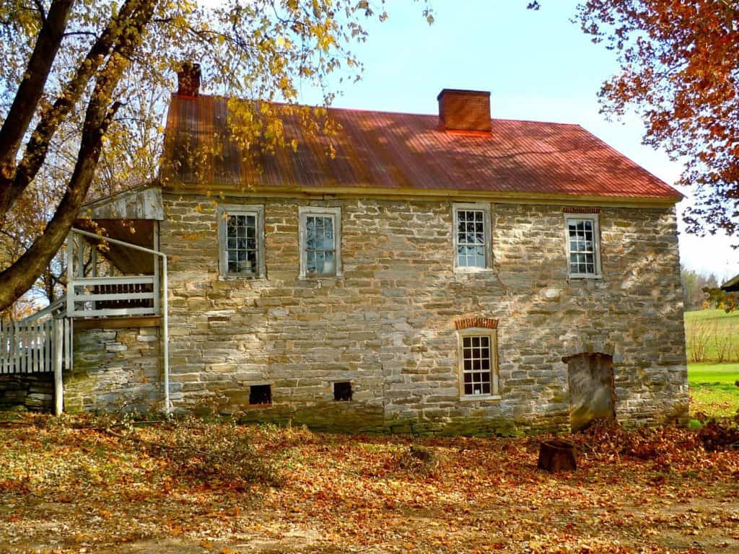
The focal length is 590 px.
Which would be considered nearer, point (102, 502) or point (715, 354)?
point (102, 502)

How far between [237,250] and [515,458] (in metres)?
7.13

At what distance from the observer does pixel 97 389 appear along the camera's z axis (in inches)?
470

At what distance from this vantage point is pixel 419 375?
13.5 m

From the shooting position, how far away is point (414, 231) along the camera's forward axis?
13.8 metres

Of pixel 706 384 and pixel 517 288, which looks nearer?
pixel 517 288

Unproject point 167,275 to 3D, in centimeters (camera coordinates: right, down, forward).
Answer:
(-417, -4, 1222)

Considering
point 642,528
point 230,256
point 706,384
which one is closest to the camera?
point 642,528

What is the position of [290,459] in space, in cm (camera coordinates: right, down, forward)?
(-134, 309, 1006)

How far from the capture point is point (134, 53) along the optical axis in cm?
925

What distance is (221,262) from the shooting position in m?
12.7

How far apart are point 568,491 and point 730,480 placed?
9.63ft

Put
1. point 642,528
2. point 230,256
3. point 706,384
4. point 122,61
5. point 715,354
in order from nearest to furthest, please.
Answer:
point 642,528 → point 122,61 → point 230,256 → point 706,384 → point 715,354

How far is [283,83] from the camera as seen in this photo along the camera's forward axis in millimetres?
9633

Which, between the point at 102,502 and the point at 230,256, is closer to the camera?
the point at 102,502

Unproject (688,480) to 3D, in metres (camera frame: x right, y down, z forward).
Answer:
(5.25, 3.35, 9.76)

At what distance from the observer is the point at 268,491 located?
8398mm

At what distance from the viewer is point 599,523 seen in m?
7.20

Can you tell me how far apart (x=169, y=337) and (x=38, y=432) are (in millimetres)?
2866

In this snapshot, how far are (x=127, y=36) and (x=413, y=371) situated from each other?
873 centimetres

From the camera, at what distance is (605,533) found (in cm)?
679

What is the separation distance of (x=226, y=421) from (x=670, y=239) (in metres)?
12.1

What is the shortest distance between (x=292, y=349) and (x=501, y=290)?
5.18 meters
